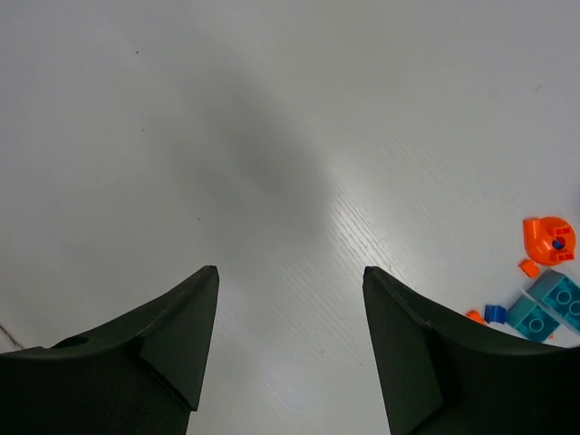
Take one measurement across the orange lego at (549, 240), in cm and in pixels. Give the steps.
Real size ~ 4.5 cm
Endpoints: (547, 217), (552, 264)
Size in the image = sqrt((552 - 547)**2 + (264 - 217)**2) = 47 px
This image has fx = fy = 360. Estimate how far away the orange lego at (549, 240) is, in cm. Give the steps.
Depth = focal length * real size / size in the image = 360 * 4.5 / 47 = 34.5 cm
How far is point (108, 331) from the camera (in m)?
0.081
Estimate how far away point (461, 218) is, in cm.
33.7
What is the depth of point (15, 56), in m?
0.327
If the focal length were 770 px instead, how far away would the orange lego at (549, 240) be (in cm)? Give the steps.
Depth = focal length * real size / size in the image = 770 * 4.5 / 47 = 73.7 cm
